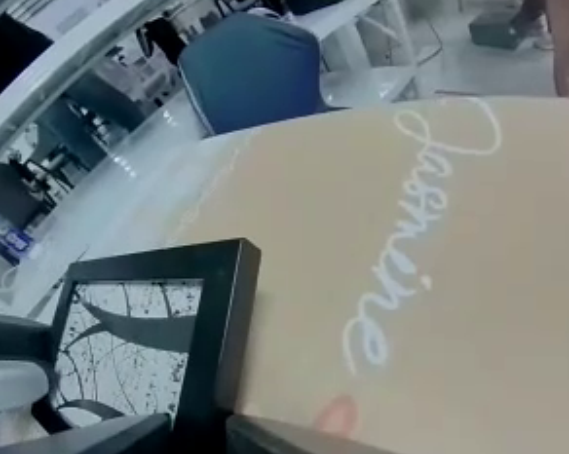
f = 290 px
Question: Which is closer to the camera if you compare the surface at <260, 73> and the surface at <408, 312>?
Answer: In this photo, of the surface at <260, 73> and the surface at <408, 312>, the one closer to the camera is the surface at <408, 312>.

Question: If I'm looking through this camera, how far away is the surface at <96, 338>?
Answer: The z-distance from the camera to the surface at <96, 338> is 12.1 cm.

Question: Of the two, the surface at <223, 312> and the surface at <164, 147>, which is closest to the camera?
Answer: The surface at <223, 312> and the surface at <164, 147> differ in depth, and the closer of them is the surface at <223, 312>.

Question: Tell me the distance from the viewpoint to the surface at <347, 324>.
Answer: The surface at <347, 324> lies at roughly 12.2 cm from the camera.

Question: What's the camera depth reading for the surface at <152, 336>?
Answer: The distance between the lens and the surface at <152, 336> is 10.9 cm.

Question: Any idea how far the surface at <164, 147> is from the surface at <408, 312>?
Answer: The vector from the surface at <164, 147> to the surface at <408, 312> has a length of 91.1 cm.

